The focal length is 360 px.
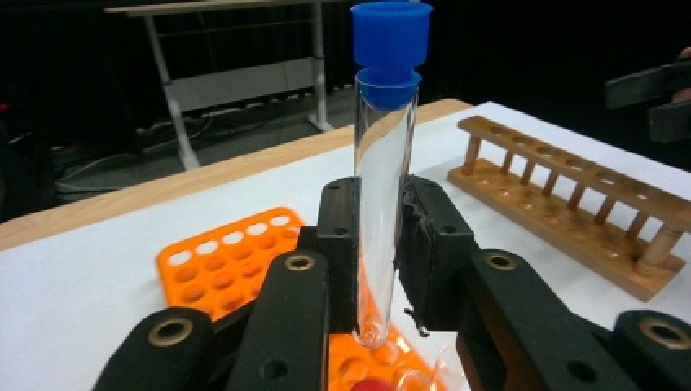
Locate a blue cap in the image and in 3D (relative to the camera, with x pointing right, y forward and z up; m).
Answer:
(390,41), at (0.008, 0.060, 0.026)

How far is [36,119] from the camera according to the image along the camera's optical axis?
5.304ft

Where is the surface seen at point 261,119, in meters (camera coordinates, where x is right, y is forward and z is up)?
(-0.514, 2.164, 0.468)

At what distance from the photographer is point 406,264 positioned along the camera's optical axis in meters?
0.090

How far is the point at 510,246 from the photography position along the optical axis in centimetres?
36.8

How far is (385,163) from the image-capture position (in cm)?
7.4

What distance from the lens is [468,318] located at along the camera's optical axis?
7.4 centimetres

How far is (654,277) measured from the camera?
0.312 metres

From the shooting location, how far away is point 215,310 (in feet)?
0.806

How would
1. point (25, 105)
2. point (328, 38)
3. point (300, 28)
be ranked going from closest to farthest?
1. point (25, 105)
2. point (300, 28)
3. point (328, 38)

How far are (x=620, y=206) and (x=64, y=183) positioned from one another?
2.001 metres

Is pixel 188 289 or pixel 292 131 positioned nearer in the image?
pixel 188 289

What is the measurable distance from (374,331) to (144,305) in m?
0.286

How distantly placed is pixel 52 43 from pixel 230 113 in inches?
38.60

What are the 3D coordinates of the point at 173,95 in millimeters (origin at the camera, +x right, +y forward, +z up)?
(-764, 1565, 449)

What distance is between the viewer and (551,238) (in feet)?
1.198

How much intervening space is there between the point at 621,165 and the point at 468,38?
1.007 meters

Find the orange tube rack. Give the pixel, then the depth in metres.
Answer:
[225, 259], 0.287 metres
